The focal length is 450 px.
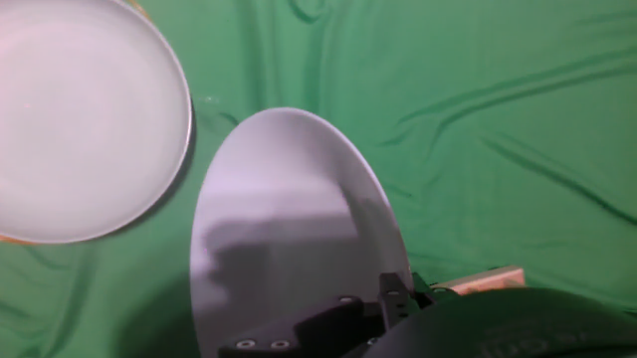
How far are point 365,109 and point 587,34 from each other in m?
0.281

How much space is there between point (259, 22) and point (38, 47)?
7.16 inches

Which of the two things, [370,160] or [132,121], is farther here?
[370,160]

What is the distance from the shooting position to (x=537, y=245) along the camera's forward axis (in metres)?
0.512

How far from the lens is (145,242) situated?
403mm

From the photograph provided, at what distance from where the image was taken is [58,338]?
387mm

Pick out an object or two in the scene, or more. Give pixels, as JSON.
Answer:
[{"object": "dish", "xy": [289, 229]}, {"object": "rack", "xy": [487, 280]}]

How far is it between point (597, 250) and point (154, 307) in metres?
0.493

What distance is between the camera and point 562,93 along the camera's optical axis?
0.508 metres

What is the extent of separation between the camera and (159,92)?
375mm

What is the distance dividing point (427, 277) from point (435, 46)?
242 millimetres

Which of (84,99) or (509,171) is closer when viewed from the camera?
(84,99)

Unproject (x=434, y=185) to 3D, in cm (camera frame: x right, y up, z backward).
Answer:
(11.5, -0.5, -47.4)

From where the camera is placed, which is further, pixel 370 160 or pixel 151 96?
pixel 370 160

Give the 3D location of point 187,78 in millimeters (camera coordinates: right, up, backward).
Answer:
(-123, 92, -405)

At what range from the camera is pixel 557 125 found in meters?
0.509

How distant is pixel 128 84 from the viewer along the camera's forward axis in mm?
375

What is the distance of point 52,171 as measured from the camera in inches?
14.36
